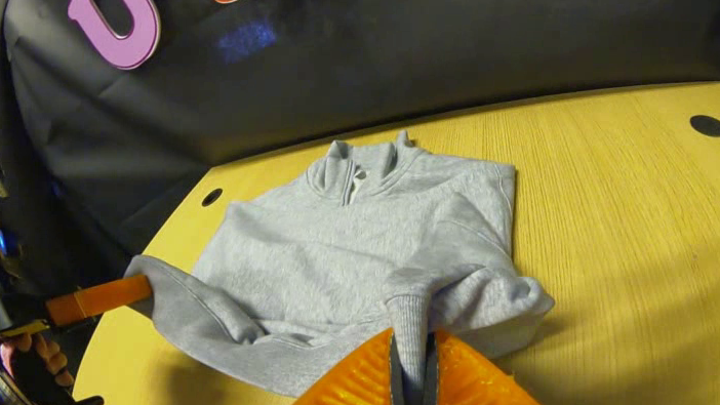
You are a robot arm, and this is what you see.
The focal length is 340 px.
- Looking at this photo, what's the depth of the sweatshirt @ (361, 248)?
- 0.325 m
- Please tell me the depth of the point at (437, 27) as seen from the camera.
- 0.398 m
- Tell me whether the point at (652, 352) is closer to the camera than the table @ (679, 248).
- Yes
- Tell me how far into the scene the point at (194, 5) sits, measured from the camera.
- 0.413 m
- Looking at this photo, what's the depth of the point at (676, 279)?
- 0.160 m
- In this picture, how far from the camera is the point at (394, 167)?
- 0.410 m
